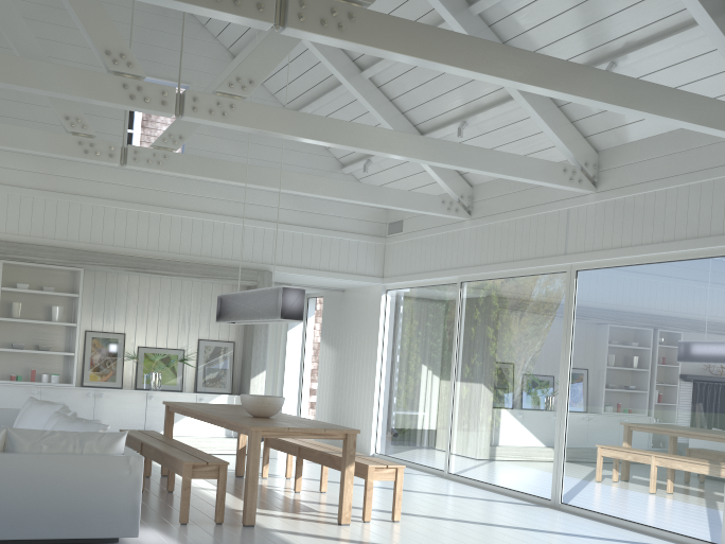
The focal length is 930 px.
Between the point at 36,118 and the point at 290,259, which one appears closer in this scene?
the point at 36,118

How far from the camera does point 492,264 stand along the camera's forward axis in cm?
1052

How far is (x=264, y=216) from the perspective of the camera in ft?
40.9

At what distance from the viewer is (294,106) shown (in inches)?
492

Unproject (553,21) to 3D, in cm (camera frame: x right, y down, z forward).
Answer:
(161, -208, 802)

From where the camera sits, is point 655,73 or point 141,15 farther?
point 141,15

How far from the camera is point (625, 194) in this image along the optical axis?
8571 mm

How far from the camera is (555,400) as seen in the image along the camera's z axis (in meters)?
9.20

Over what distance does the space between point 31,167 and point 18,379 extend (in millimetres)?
2515

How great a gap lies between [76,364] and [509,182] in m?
5.59

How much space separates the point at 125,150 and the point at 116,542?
183 inches

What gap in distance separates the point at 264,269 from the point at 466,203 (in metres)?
2.94

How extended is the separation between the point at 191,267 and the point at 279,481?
11.4 ft

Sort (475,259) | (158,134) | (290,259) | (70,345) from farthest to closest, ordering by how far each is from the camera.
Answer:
(158,134), (290,259), (70,345), (475,259)

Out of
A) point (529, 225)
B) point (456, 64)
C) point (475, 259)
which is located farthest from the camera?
point (475, 259)

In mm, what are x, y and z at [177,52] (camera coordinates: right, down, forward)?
(-2311, -2727, 12125)

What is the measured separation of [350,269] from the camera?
42.4ft

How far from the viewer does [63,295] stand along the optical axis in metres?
11.4

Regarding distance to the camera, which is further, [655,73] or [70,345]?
[70,345]

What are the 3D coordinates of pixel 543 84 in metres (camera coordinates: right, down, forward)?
(1.13, -1.17, 5.96)

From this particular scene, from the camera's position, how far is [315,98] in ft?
39.1

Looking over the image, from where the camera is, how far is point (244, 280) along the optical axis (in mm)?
12201

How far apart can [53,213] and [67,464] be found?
6138mm
